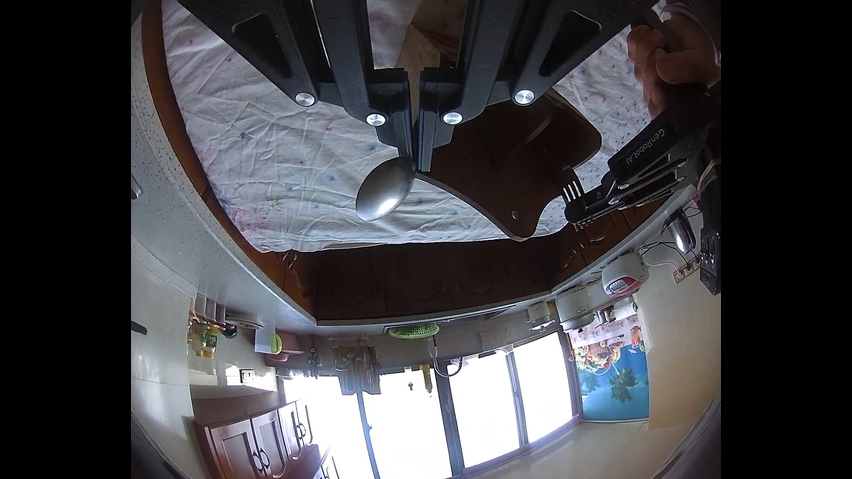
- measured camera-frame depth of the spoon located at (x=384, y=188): 102 mm
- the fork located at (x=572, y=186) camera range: 158 mm
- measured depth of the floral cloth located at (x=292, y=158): 249 mm
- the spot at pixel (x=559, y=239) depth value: 1261 mm
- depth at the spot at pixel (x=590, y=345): 1572 mm
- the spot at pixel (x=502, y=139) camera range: 137 mm
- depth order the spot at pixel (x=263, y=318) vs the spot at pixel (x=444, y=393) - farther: the spot at pixel (x=444, y=393)
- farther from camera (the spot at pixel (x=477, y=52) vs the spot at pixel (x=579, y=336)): the spot at pixel (x=579, y=336)
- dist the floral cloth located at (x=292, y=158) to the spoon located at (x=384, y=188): 227 mm
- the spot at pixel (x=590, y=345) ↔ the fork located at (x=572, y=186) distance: 2244 mm
